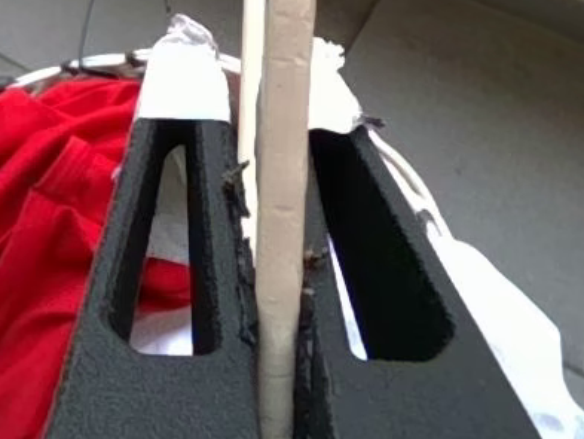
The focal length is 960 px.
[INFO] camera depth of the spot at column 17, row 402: 43.9 centimeters
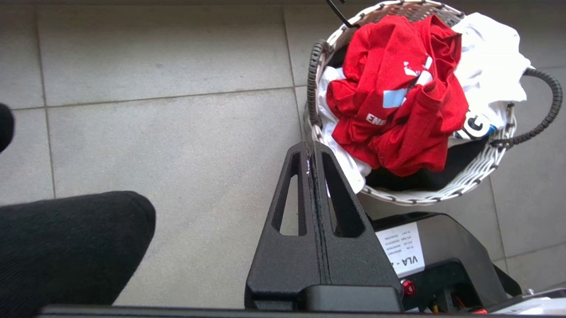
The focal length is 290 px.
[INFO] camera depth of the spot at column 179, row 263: 69.5 centimeters
